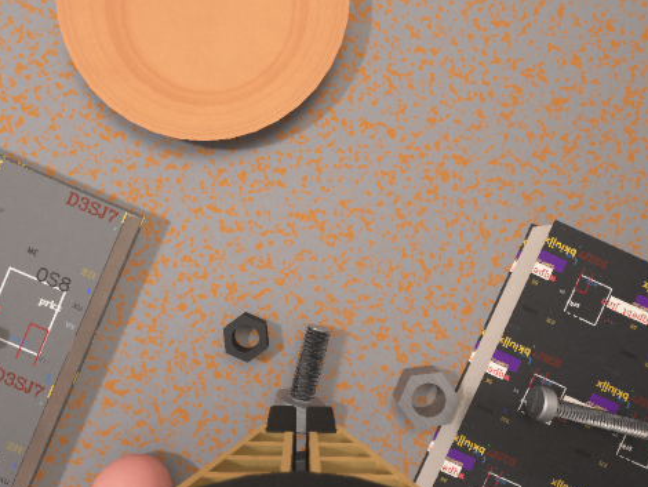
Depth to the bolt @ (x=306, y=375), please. about 24.3 cm
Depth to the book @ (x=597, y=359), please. about 24.9 cm
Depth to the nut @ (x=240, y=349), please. about 25.4 cm
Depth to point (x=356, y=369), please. about 26.7 cm
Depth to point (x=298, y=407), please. about 23.4 cm
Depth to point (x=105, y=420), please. about 25.7 cm
